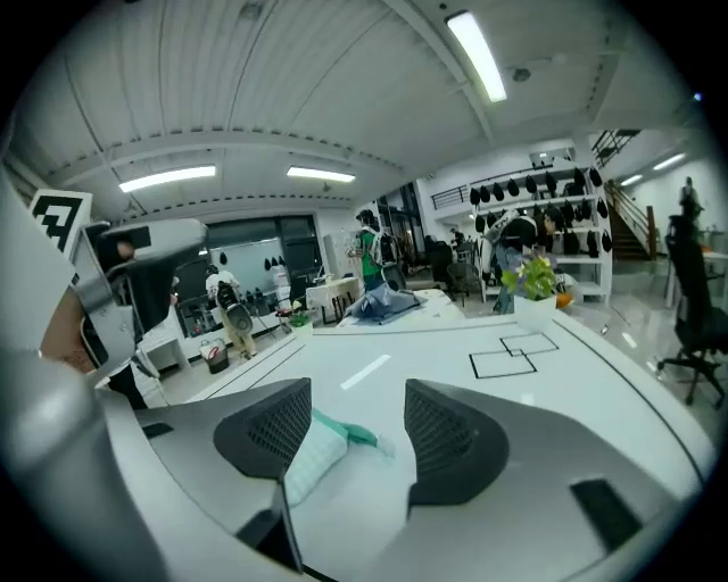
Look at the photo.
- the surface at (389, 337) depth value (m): 0.40
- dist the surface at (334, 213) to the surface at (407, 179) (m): 2.03
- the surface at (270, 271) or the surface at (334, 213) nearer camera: surface at (270, 271)
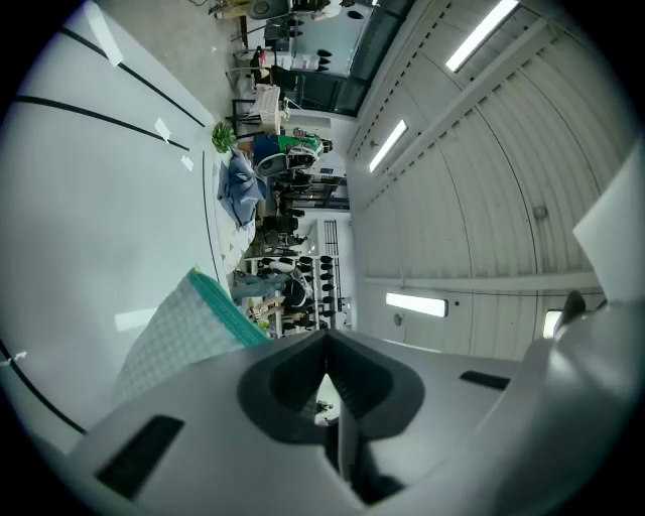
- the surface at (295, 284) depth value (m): 2.07
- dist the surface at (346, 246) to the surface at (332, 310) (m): 2.94
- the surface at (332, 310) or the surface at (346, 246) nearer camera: surface at (332, 310)
